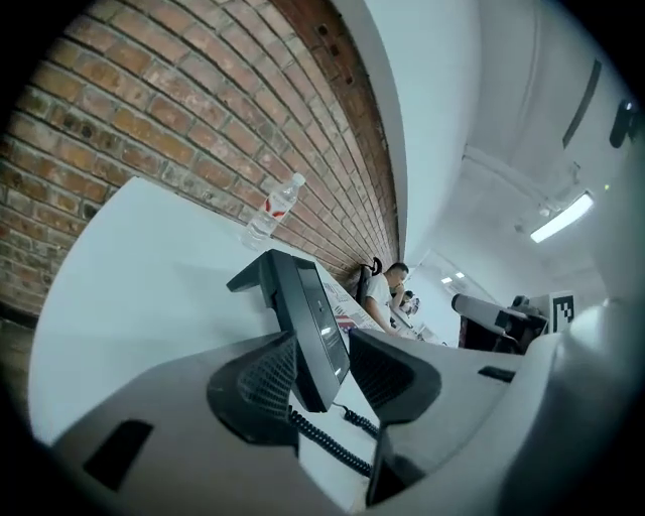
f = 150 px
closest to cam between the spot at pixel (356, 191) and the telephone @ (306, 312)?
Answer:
The telephone @ (306, 312).
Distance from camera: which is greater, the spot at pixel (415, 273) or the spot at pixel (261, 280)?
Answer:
The spot at pixel (415, 273).
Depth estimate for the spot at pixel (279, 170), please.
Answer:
444 mm.
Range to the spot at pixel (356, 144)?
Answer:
558 mm.
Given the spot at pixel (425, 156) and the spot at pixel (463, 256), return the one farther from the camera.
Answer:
The spot at pixel (463, 256).
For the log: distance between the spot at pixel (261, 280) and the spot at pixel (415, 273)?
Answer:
5804 mm.
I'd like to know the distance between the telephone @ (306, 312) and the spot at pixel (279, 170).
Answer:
454 mm.
